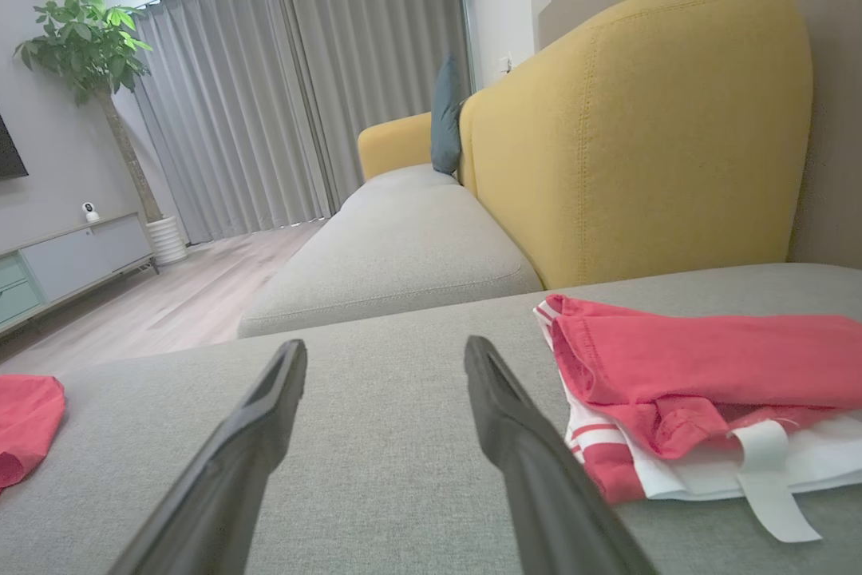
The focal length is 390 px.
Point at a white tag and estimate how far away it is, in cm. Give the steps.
Pixel: (765, 438)
Edges: (751, 426), (791, 542)
Size in the image = sqrt((791 - 751)**2 + (542 - 426)**2) = 123 px
Physical size ~ 5.2 cm
Distance from the camera = focal length * physical size / size in the image = 390 * 5.2 / 123 = 16.5 cm
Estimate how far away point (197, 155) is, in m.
3.712
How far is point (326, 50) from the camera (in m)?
3.266
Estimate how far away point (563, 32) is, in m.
1.265
